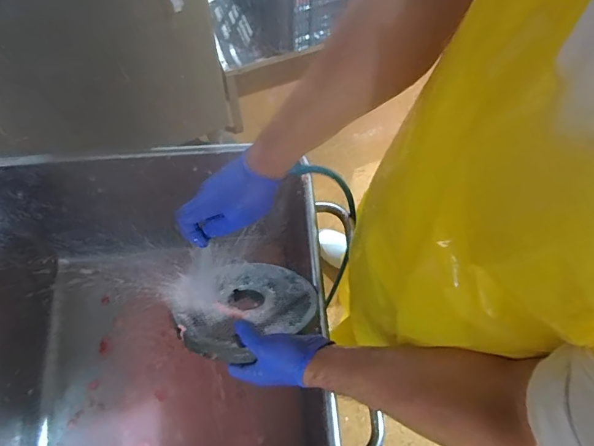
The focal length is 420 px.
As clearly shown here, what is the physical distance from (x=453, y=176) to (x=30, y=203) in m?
0.84

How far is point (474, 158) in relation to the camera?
0.25 m

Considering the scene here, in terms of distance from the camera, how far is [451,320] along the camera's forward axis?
34.3 centimetres

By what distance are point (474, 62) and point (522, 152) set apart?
0.240ft

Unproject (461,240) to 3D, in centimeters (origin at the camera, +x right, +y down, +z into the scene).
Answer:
(10.2, 1.1, 26.0)

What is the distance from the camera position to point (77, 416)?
3.300ft

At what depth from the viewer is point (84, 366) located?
1.06 metres

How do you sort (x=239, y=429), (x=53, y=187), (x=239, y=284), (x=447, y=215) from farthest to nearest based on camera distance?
(x=239, y=429) → (x=53, y=187) → (x=239, y=284) → (x=447, y=215)

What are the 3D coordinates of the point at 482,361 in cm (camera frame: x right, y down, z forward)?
(16.7, 12.5, 37.8)

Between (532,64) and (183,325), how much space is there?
505mm

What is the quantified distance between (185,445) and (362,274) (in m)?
0.75

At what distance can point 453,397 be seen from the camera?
1.175 ft

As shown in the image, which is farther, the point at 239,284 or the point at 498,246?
the point at 239,284

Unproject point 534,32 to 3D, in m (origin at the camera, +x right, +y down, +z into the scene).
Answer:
(0.121, -0.097, 0.214)

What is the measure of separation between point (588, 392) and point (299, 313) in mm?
422

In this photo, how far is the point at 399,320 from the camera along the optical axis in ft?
1.41

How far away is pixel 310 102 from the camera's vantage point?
410 mm

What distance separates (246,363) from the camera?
544 millimetres

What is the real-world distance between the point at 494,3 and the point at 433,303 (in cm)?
21.9

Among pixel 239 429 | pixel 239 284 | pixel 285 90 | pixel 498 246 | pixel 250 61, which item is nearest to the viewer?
pixel 498 246

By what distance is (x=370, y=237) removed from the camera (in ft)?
1.55

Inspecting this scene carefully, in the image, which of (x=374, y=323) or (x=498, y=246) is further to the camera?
(x=374, y=323)

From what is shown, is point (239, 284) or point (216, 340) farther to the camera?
point (239, 284)
